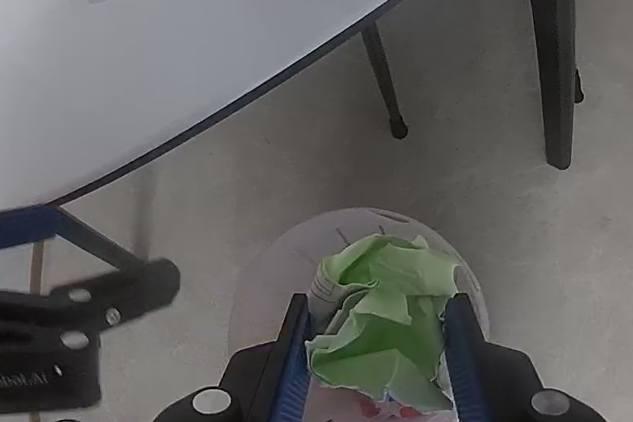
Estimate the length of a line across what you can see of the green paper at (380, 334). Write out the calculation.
True span ≈ 4.3 cm
Opposite edges: (378, 400), (385, 236)
Apparent span = √((385 - 378)² + (400 - 236)²) = 164 px
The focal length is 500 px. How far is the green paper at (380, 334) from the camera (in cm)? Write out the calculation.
Distance from the camera = focal length × true span / apparent span = 500 × 4.3 / 164 = 13.1 cm
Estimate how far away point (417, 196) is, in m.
1.04
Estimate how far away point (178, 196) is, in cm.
120.1
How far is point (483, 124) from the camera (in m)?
1.07
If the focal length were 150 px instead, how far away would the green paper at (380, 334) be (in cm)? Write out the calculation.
Distance from the camera = focal length × true span / apparent span = 150 × 4.3 / 164 = 3.9 cm
